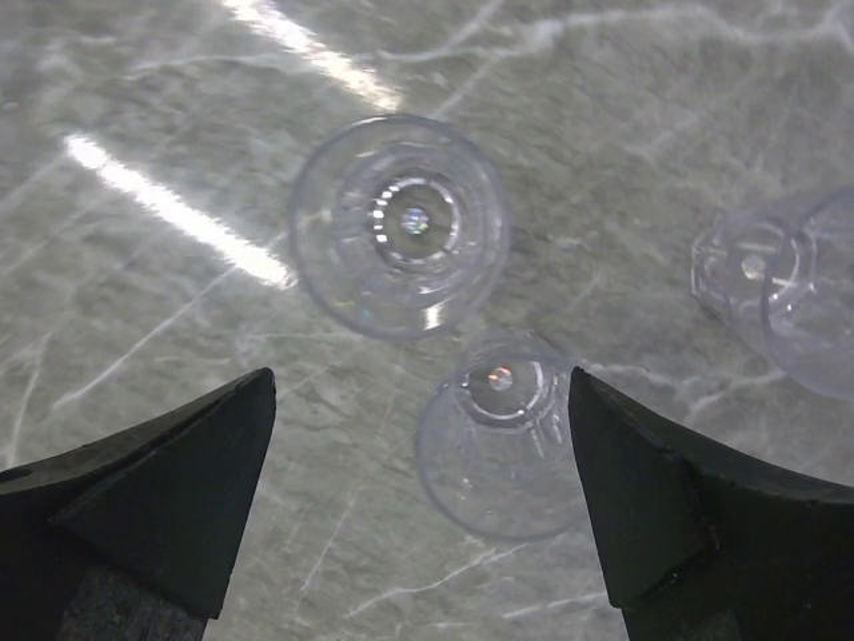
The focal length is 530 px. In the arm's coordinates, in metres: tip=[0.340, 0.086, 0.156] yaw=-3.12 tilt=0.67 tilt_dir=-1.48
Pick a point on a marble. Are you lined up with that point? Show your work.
Marble: pixel (162, 123)
Where the gripper would land if lowered straight down: (444, 298)
Error right in the picture ≈ -0.151 m
Error up in the picture ≈ 0.093 m
Picture right, in the arm's axes = (cos(yaw), sin(yaw)) = (cos(-3.12), sin(-3.12)) = (-1.000, -0.022)
Picture up, in the arm's axes = (-sin(yaw), cos(yaw)) = (0.022, -1.000)
Move = error right × picture right + error up × picture up = -0.151 × (-1.000, -0.022) + 0.093 × (0.022, -1.000) = (0.153, -0.090) m
Goal = tip + move = (0.340, 0.086) + (0.153, -0.090) = (0.493, -0.004) m
Length of the move = √(0.153² + (-0.090)²) = 0.178 m
Lined up (within 0.02 m)? 0.178 ≥ 0.02, so no
